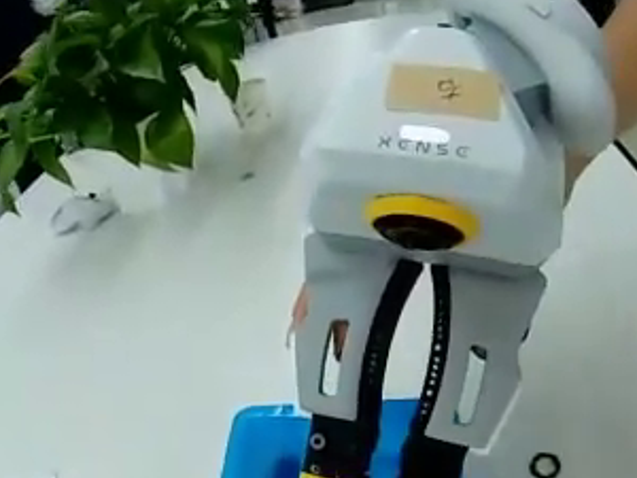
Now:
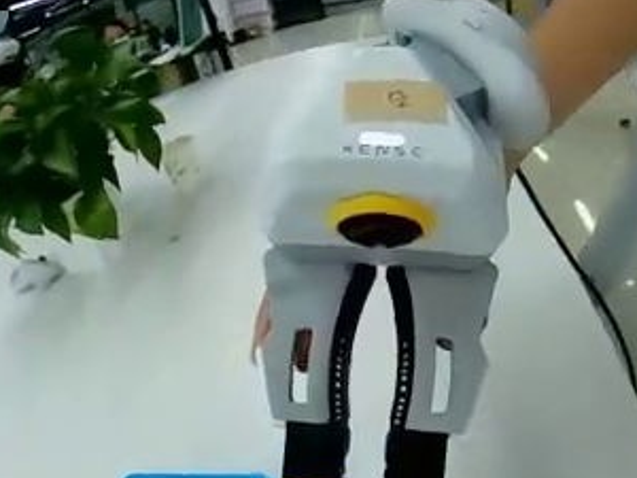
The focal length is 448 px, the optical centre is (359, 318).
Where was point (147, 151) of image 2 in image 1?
[225, 82]
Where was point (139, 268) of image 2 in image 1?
[206, 206]
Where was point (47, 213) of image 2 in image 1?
[119, 131]
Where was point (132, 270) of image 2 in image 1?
[198, 208]
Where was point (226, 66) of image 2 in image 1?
[270, 34]
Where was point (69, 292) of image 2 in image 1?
[121, 231]
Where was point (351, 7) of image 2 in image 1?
out of view
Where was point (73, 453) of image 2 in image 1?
[138, 396]
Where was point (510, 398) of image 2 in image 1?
out of view
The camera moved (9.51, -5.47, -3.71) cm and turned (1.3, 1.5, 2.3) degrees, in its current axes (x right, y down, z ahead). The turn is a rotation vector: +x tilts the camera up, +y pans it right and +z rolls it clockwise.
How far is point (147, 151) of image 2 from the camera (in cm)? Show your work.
Same point in image 1: (225, 82)
Lens distortion: too large to triangulate
Estimated depth ≈ 53.3 cm
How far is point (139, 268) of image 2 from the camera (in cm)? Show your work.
Same point in image 1: (206, 206)
Lens distortion: too large to triangulate
Estimated depth ≈ 56.2 cm
